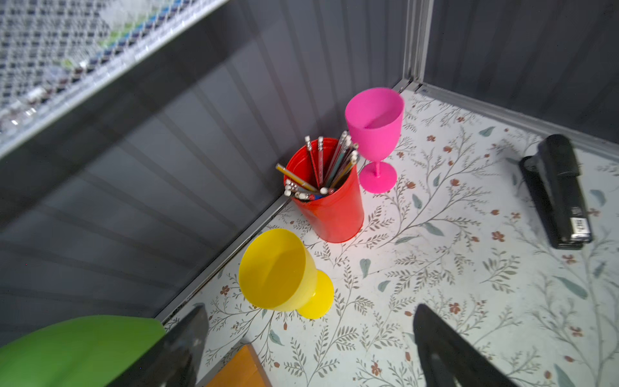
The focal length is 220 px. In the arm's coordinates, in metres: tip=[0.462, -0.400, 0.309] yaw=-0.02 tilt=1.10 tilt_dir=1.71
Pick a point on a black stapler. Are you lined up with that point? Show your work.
Black stapler: pixel (556, 194)
Going straight down, the gripper lands at: (366, 345)
Gap right in the image: about 0.295 m
Gap up in the image: about 0.160 m
Image right, in the arm's axes = (cos(yaw), sin(yaw)) = (cos(-0.02), sin(-0.02)) = (1.000, -0.020)
Image up, in the arm's axes = (-sin(yaw), cos(yaw)) = (0.020, 1.000)
Move = gap right * image right + gap up * image up = 0.295 * (1.000, -0.020) + 0.160 * (0.020, 1.000) = (0.298, 0.154) m
Goal = tip + move = (0.462, -0.400) + (0.298, 0.154) = (0.760, -0.246) m
Distance to move = sqrt(0.298^2 + 0.154^2) = 0.335 m
Lined up (within 0.02 m)? 0.335 >= 0.02, so no
